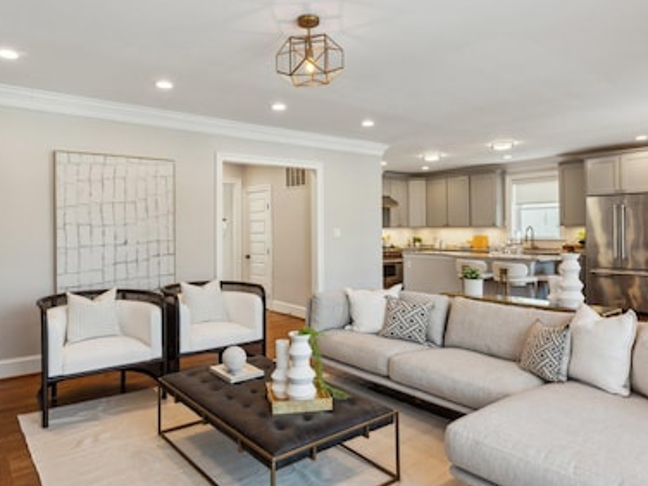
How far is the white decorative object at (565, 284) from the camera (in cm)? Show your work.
Edges: (567, 252), (567, 309)
True size ≈ 41.0 cm
Apparent size = 309 - 252 = 57 px
Focal length ≈ 480 px
Depth = focal length · true size / apparent size = 480 · 41.0 / 57 = 345.3 cm
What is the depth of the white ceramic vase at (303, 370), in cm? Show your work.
Edges: (301, 333), (301, 401)
True size ≈ 33.7 cm
Apparent size = 401 - 333 = 68 px
Depth = focal length · true size / apparent size = 480 · 33.7 / 68 = 237.9 cm
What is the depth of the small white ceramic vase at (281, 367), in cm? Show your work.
Edges: (283, 338), (277, 396)
True size ≈ 30.6 cm
Apparent size = √((283 - 277)² + (396 - 338)²) = 58 px
Depth = focal length · true size / apparent size = 480 · 30.6 / 58 = 253.2 cm
